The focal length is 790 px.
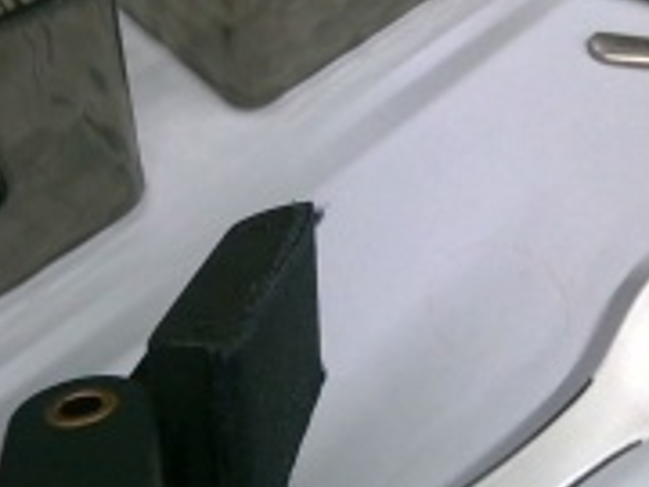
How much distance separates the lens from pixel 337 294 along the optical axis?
0.210 meters

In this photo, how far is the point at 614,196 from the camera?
232mm

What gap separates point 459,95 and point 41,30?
0.440ft

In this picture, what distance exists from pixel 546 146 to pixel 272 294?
7.08 inches

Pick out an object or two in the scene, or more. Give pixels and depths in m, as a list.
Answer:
- white ceramic soup spoon [585,438]: 0.193 m

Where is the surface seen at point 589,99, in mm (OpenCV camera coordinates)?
(89, -48, 252)

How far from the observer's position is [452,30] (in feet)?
0.861

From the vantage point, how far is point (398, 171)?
0.231m

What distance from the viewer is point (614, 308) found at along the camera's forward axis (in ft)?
0.698

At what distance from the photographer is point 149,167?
226mm

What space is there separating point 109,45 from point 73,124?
0.79 inches

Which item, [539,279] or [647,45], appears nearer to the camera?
[539,279]

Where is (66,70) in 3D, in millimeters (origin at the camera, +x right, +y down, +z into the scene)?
(-51, -35, 165)

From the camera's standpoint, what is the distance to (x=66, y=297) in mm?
205

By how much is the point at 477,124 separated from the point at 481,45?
3.5cm

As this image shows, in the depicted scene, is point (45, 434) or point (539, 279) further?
point (539, 279)

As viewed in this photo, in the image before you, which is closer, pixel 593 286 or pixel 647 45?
pixel 593 286

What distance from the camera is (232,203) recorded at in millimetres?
222
